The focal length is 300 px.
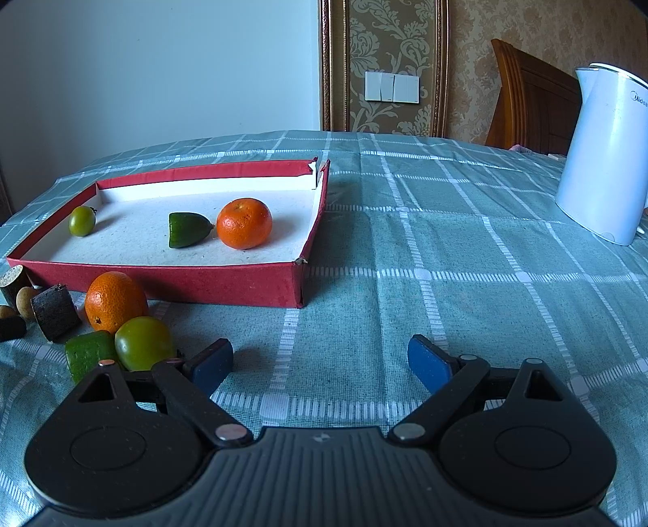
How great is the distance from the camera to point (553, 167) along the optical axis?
0.511 m

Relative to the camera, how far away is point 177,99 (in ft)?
2.329

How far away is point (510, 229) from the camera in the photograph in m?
0.268

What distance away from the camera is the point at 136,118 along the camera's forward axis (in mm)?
707

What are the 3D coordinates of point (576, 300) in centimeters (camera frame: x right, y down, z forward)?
(20.7, 2.4, 18.0)

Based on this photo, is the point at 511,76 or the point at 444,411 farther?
the point at 511,76

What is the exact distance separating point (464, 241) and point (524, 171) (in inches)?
13.76

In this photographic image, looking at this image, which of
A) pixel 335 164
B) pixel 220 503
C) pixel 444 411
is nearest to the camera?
pixel 220 503

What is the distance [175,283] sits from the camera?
17.2 centimetres

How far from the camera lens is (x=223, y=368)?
0.402ft

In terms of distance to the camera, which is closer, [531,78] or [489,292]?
[489,292]

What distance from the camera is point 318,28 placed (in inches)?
24.13

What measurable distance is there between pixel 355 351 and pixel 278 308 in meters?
0.056

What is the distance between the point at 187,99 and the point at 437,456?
37.51 inches

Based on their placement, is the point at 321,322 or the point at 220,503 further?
the point at 321,322

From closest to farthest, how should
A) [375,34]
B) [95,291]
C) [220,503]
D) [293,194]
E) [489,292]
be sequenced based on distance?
[220,503]
[95,291]
[489,292]
[293,194]
[375,34]

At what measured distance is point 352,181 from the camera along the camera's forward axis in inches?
14.00

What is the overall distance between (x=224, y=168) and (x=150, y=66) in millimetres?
685

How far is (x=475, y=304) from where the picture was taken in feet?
0.603

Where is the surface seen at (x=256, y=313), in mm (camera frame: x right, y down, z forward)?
(-40, 26, 182)

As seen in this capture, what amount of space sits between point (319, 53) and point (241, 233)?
700mm

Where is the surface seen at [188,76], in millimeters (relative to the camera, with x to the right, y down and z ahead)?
(-381, -556, 678)

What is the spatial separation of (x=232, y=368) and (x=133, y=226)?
0.720 ft
